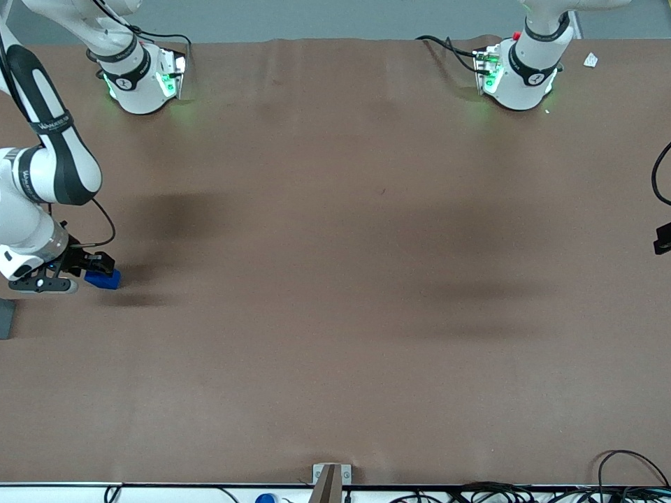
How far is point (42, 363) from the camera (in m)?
1.056
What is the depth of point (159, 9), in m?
2.493
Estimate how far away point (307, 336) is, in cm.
106.6
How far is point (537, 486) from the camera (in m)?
0.953
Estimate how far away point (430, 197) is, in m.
1.186
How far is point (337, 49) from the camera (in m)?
1.352
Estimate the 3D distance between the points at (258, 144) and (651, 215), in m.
1.028
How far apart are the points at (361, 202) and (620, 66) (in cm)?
86.7
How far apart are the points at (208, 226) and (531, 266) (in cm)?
80.6
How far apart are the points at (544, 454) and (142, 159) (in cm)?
120.4
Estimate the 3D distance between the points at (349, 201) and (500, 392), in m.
0.574
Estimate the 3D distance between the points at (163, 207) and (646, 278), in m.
1.208
